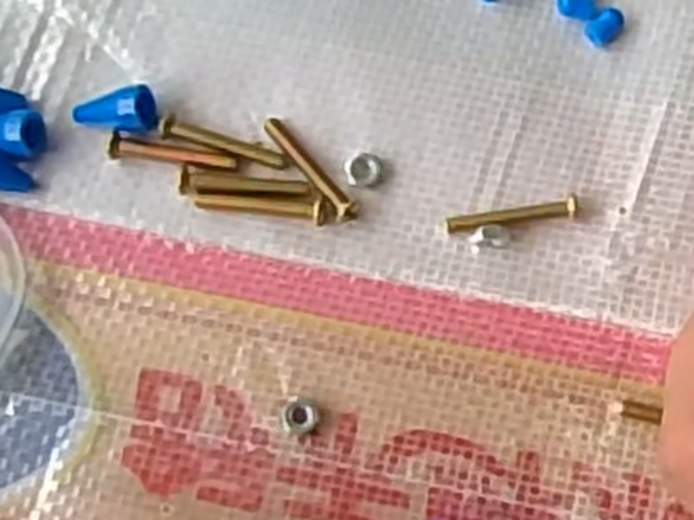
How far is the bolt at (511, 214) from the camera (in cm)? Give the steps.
Edge pixels: (444, 230), (581, 205)
True size ≈ 2.7 cm
Size in pixels = √((581 - 444)² + (230 - 205)²) = 139 px
Focal length ≈ 1090 px
Distance = focal length × true size / size in pixels = 1090 × 2.7 / 139 = 21.2 cm
